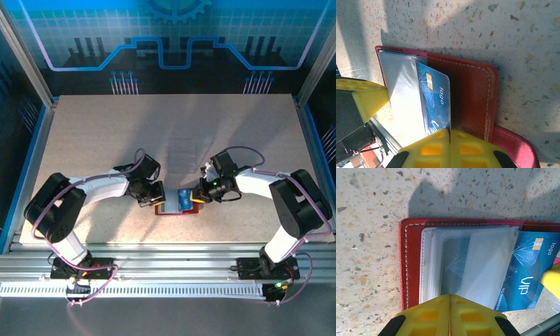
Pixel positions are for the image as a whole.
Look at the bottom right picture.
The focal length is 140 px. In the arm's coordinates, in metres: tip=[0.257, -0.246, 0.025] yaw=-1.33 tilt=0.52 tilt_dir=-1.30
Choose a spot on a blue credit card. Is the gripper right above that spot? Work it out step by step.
Blue credit card: pixel (527, 273)
Going straight down, the gripper lands at: (444, 295)
Gap right in the picture ≈ 0.082 m
Gap up in the picture ≈ -0.003 m
Picture right, in the arm's axes = (cos(yaw), sin(yaw)) = (cos(-1.33), sin(-1.33)) = (0.238, -0.971)
Picture up, in the arm's axes = (-sin(yaw), cos(yaw)) = (0.971, 0.238)
Move = gap right × picture right + gap up × picture up = 0.082 × (0.238, -0.971) + (-0.003) × (0.971, 0.238) = (0.017, -0.080) m
Goal = tip + move = (0.257, -0.246) + (0.017, -0.080) = (0.274, -0.326) m
Distance to move = √(0.017² + (-0.080)²) = 0.082 m
Lined up (within 0.02 m)? 0.082 ≥ 0.02, so no
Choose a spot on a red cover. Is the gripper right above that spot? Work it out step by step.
Red cover: pixel (411, 266)
Going straight down, the gripper lands at: (444, 295)
Gap right in the picture ≈ -0.019 m
Gap up in the picture ≈ 0.028 m
Picture right, in the arm's axes = (cos(yaw), sin(yaw)) = (cos(-1.33), sin(-1.33)) = (0.238, -0.971)
Picture up, in the arm's axes = (-sin(yaw), cos(yaw)) = (0.971, 0.238)
Move = gap right × picture right + gap up × picture up = -0.019 × (0.238, -0.971) + 0.028 × (0.971, 0.238) = (0.023, 0.025) m
Goal = tip + move = (0.257, -0.246) + (0.023, 0.025) = (0.280, -0.221) m
Distance to move = √(0.023² + 0.025²) = 0.034 m
Lined up (within 0.02 m)? 0.034 ≥ 0.02, so no
